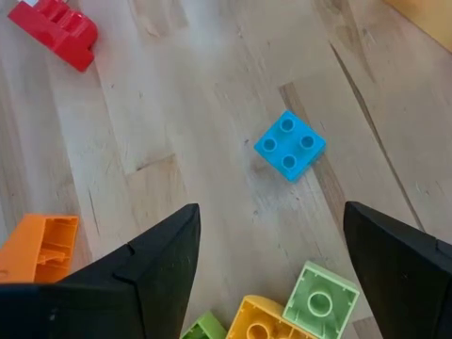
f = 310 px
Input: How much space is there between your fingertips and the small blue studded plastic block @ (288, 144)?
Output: 0.083 m
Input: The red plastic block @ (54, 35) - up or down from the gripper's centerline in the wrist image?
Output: Up
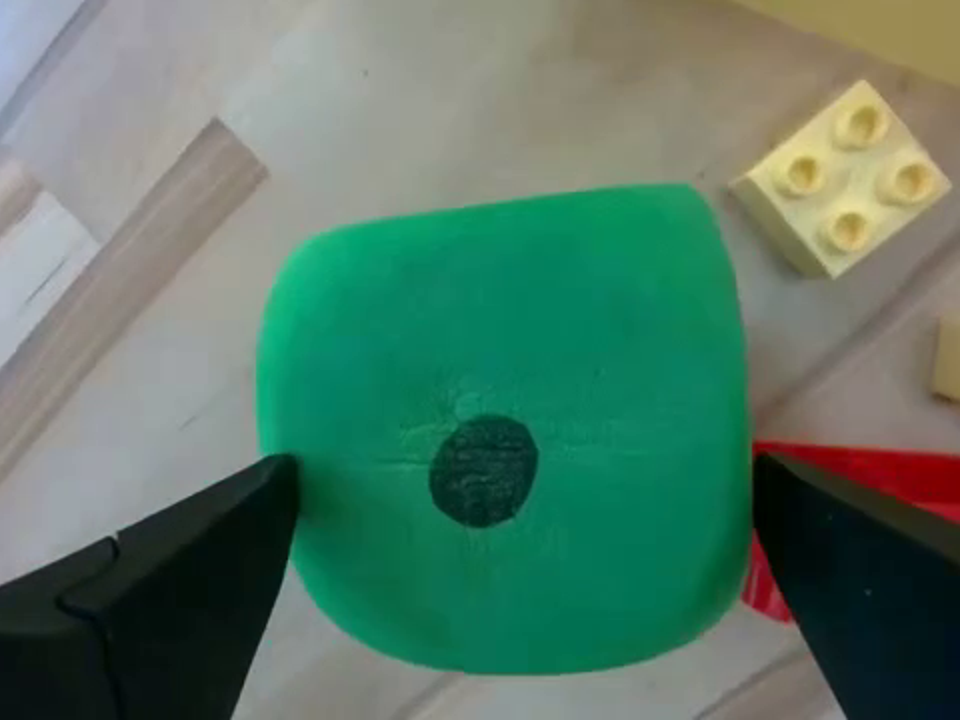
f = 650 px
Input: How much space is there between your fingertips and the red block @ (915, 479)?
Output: 0.106 m
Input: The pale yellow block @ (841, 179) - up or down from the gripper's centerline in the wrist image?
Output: Up
